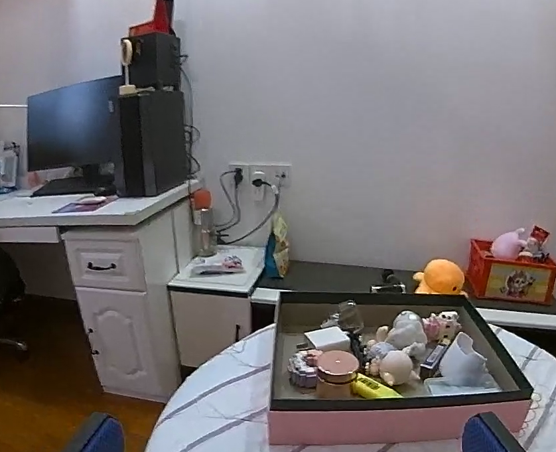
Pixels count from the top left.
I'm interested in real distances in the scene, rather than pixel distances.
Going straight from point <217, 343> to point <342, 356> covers 1.1 m.
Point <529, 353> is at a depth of 0.5 m.
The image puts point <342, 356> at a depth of 0.4 m.
